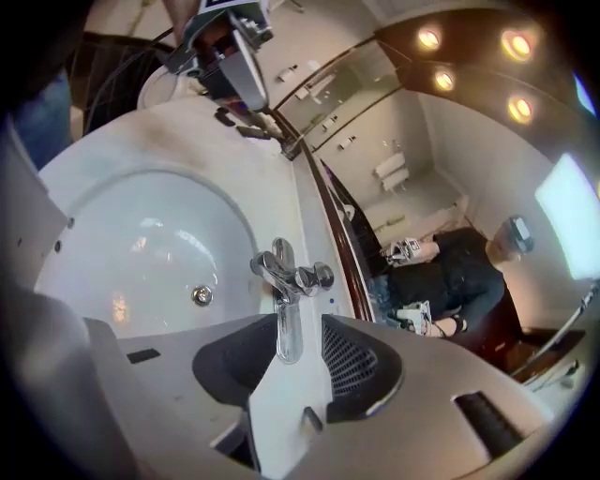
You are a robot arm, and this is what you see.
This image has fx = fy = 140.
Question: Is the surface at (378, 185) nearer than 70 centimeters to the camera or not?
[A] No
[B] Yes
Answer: A

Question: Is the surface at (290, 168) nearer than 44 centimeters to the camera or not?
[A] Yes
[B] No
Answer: B

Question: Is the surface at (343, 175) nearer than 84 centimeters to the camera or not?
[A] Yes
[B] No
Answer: B

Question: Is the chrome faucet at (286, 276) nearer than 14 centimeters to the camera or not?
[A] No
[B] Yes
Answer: A

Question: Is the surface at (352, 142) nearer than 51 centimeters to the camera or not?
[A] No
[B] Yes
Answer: A

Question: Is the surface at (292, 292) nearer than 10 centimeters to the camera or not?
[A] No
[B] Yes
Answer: A

